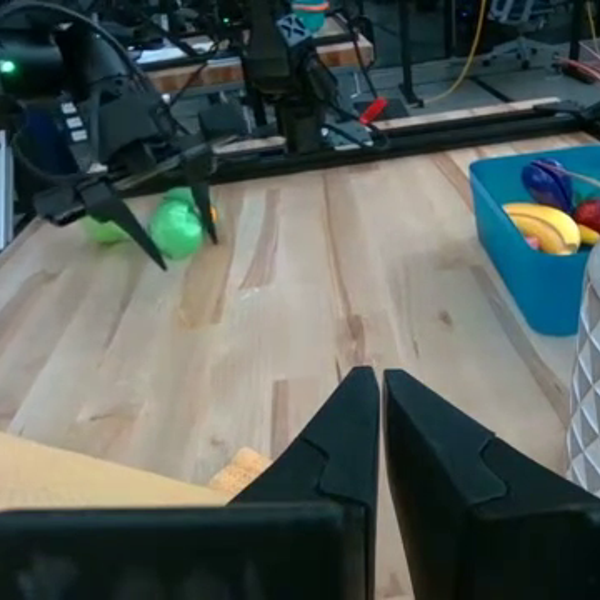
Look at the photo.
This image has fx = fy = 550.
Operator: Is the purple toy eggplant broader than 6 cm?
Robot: Nope.
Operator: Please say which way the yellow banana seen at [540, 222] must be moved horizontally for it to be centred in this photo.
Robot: left
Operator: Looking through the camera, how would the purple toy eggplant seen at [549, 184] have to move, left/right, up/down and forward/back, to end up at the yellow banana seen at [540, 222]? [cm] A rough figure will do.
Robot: 1 left; 4 down; 2 back
